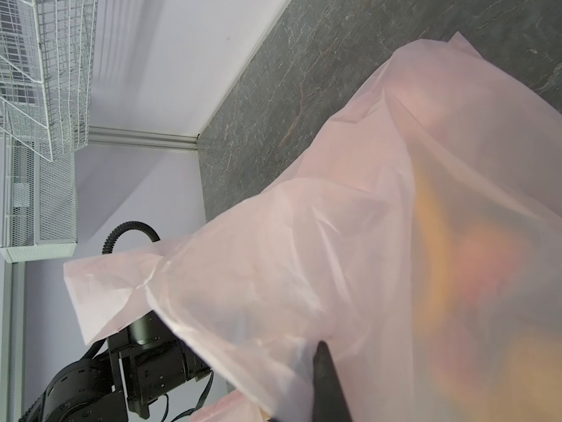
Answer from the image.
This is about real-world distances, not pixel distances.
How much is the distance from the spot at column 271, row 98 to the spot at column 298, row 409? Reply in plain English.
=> It's about 472 mm.
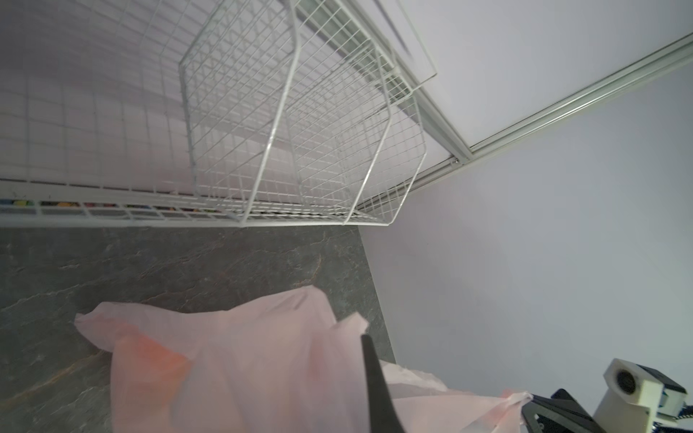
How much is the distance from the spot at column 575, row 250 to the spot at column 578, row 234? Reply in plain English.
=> It's about 35 mm.
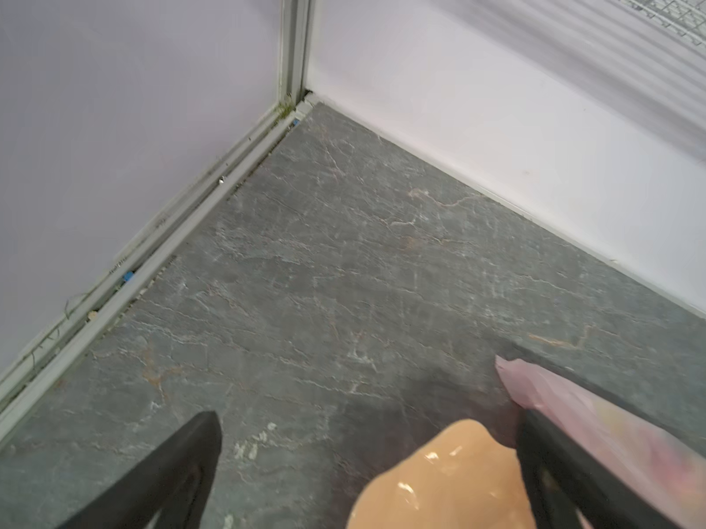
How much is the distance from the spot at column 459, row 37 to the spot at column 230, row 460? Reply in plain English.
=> It's about 492 mm.
